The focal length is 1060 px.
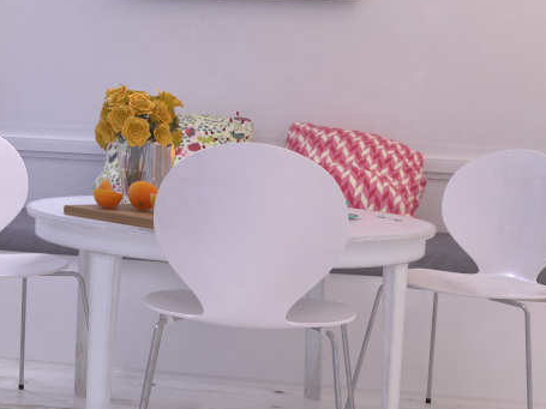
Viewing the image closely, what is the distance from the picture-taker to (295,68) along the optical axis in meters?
4.39

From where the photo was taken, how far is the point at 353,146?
410 centimetres

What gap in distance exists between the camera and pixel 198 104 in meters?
4.41

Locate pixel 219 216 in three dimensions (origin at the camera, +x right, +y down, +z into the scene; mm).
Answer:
(-120, 26, 2352)

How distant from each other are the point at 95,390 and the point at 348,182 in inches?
62.8

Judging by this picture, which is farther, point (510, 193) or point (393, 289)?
point (510, 193)

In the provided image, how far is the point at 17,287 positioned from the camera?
374 centimetres

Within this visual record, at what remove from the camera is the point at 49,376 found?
3.56 metres

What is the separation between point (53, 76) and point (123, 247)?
2079 millimetres

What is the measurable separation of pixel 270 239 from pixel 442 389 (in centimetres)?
157

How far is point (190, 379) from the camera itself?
3.65 meters

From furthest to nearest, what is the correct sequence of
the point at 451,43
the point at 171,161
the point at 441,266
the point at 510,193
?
the point at 451,43, the point at 441,266, the point at 510,193, the point at 171,161

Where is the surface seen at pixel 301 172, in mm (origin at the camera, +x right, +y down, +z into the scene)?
(61, -71, 2344)

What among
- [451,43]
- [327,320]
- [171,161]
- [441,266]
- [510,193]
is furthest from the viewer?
[451,43]

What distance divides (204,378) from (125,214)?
4.26 feet

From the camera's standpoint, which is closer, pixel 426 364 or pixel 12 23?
pixel 426 364

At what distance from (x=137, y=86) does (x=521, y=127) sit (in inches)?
61.4

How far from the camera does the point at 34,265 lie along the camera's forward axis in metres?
3.06

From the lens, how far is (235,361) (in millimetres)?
3731

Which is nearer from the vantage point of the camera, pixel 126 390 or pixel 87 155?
pixel 126 390

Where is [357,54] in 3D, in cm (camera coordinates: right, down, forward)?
(34, -61, 437)

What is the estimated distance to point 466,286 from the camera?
3.29m

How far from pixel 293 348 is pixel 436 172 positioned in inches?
42.4
